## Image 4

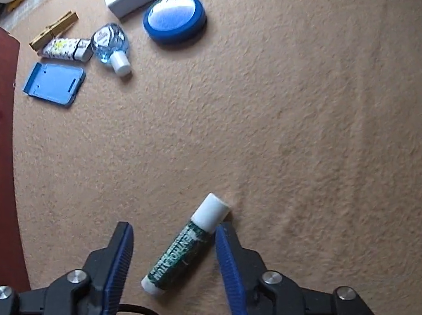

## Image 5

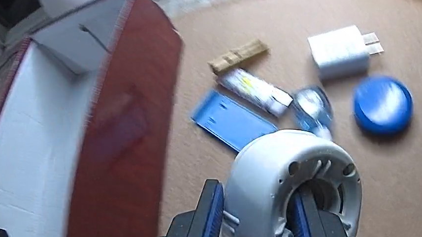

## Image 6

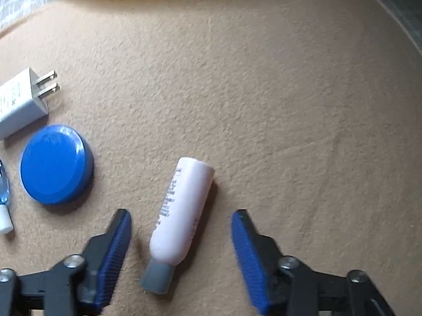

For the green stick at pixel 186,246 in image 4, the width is 0.7 inches.
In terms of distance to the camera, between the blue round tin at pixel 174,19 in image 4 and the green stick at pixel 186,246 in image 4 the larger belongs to the blue round tin.
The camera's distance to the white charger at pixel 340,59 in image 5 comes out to 9.8 inches.
